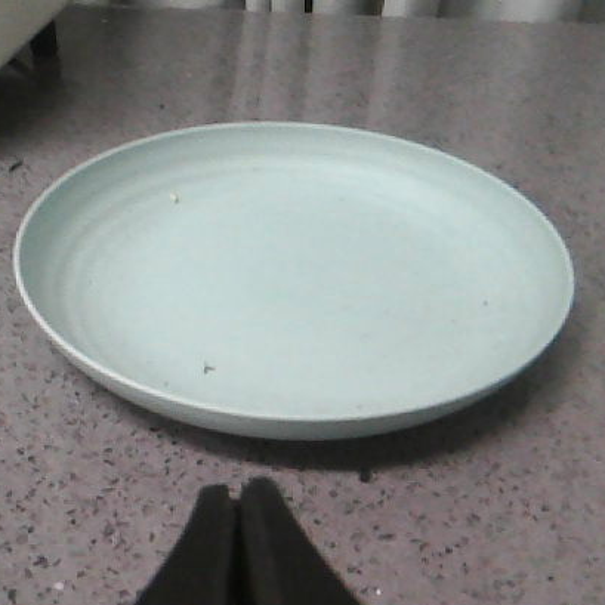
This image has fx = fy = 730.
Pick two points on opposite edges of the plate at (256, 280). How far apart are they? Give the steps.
Physical size ≈ 18.7 cm
Opposite edges: (18, 281), (573, 281)
Apparent size = 573 - 18 = 555 px
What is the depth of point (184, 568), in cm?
8.6
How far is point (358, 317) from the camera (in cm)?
27.0
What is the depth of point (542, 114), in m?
0.440
